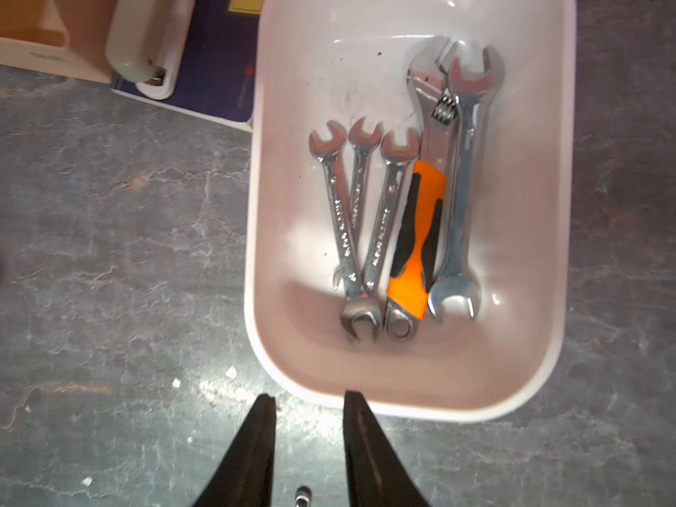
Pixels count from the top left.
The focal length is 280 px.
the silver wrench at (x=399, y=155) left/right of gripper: Right
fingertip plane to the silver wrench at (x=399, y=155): 15.8 centimeters
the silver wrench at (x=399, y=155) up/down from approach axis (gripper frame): Up: 5.2 centimeters
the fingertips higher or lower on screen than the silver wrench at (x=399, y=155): Lower
